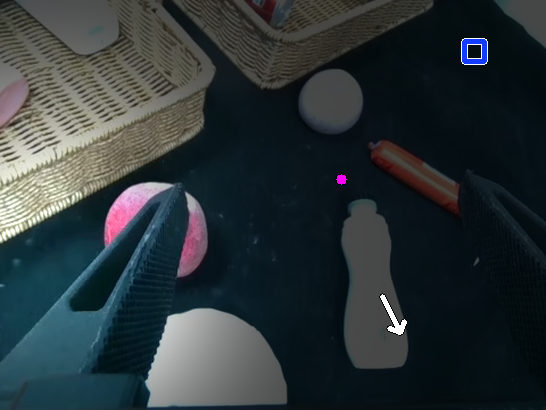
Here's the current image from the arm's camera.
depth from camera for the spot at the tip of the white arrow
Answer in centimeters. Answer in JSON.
{"result_cm": 26.7}
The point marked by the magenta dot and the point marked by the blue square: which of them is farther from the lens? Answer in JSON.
{"result": "point marked by the blue square"}
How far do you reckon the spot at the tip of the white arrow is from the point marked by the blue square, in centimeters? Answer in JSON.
{"result_cm": 48.1}
